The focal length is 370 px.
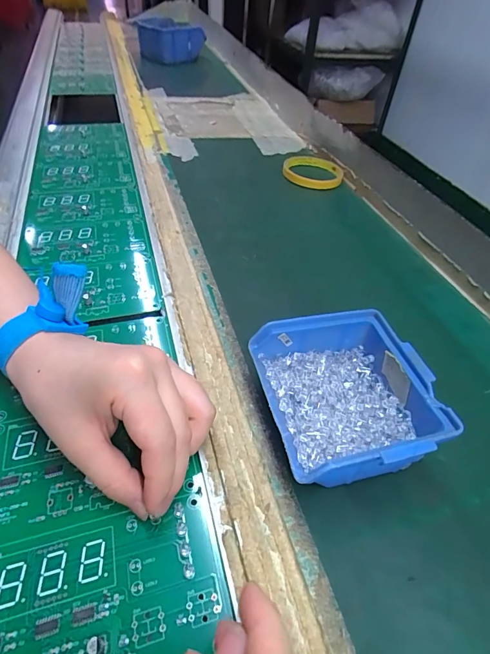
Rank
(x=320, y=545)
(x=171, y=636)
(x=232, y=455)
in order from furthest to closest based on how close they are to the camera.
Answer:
(x=232, y=455) > (x=320, y=545) > (x=171, y=636)

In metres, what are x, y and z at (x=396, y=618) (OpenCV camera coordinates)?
(0.074, 0.142, 0.182)

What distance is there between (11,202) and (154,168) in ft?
0.606

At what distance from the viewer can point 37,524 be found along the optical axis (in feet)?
0.683

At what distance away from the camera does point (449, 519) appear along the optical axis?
216 millimetres

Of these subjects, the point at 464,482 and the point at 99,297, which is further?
the point at 99,297

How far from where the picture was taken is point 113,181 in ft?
1.659

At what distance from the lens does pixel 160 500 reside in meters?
0.194

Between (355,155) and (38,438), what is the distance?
500 millimetres

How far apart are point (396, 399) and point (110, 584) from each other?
0.195 metres

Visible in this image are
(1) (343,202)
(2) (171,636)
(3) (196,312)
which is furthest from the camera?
(1) (343,202)

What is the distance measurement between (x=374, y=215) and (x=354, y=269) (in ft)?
0.405

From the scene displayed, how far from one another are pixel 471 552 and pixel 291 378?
137 mm

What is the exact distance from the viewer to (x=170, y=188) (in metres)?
0.477

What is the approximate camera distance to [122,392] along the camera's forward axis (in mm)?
186

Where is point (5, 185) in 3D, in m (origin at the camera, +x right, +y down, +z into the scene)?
(-0.286, -0.169, 0.448)

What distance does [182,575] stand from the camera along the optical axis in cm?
19.6

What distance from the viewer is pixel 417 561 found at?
0.656 feet

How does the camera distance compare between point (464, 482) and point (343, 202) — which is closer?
point (464, 482)

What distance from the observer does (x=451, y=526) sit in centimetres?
21.3

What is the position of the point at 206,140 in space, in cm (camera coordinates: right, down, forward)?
(-6.4, -31.0, 62.4)

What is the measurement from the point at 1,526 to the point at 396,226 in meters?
0.458

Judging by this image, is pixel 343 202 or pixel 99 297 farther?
pixel 343 202
